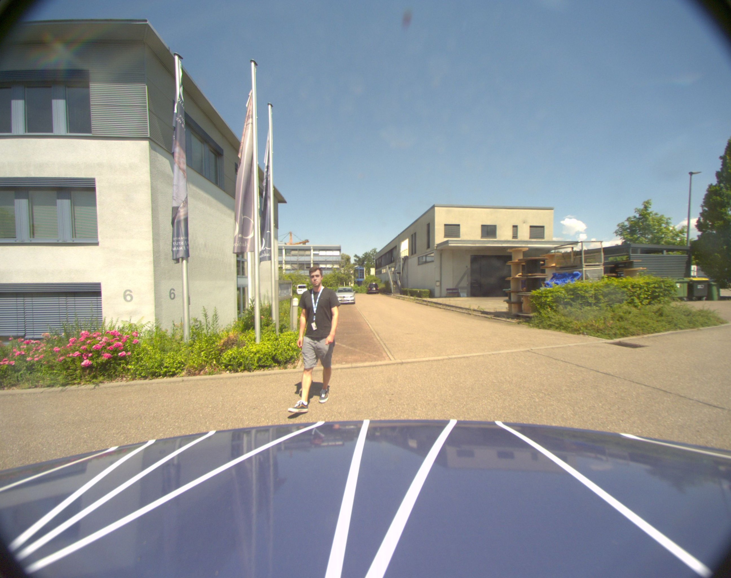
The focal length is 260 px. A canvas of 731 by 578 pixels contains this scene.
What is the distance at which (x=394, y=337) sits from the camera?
8004mm

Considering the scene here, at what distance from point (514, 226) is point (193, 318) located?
2783cm

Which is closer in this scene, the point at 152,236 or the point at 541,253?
the point at 152,236

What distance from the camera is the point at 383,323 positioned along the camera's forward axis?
10975 mm

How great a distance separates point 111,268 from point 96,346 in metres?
4.48

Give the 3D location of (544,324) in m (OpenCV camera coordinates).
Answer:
(5.69, 1.05, 8.24)

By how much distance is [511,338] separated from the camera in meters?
7.42

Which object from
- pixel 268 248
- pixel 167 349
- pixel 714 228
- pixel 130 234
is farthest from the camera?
pixel 714 228

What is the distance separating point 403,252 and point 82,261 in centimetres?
3577

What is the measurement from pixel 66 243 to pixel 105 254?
1.35m

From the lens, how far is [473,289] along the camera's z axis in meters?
26.1

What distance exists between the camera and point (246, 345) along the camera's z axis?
6146 mm

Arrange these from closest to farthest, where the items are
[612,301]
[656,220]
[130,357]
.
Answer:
[130,357]
[612,301]
[656,220]

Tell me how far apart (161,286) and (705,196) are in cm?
2846

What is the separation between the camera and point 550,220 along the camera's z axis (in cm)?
2605

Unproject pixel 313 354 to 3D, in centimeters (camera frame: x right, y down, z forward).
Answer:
(-68, 80, 329)

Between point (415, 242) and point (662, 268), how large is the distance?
21.2 meters

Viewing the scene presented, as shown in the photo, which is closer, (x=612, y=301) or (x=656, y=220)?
(x=612, y=301)

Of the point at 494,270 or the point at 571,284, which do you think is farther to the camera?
the point at 494,270

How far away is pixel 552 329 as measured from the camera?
7.84 metres

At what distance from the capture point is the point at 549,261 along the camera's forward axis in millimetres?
9537

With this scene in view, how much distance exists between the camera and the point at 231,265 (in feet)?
43.4

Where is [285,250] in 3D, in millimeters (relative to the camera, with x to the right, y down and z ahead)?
(-17555, -8936, 55499)
